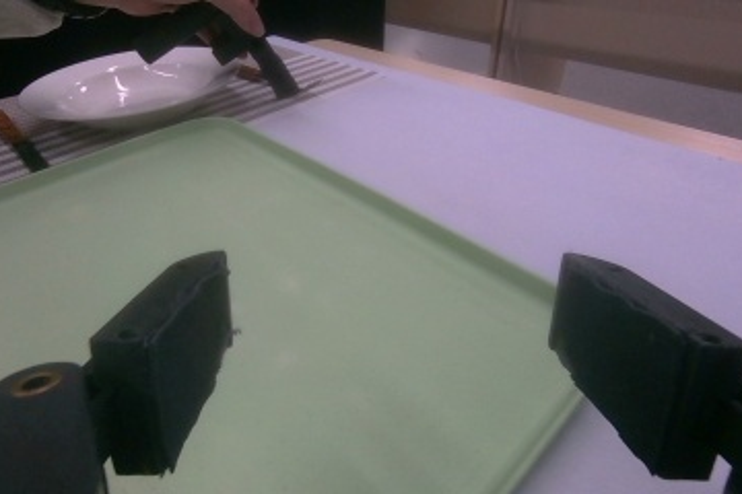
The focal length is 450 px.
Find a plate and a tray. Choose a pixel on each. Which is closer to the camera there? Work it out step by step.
Plate: at (114, 91), depth ≈ 48.0 cm
Tray: at (396, 390), depth ≈ 20.6 cm
Comparison: 20.6 < 48.0
Answer: tray
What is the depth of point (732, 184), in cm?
32.5
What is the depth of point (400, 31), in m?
1.231
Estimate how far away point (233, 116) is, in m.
0.441
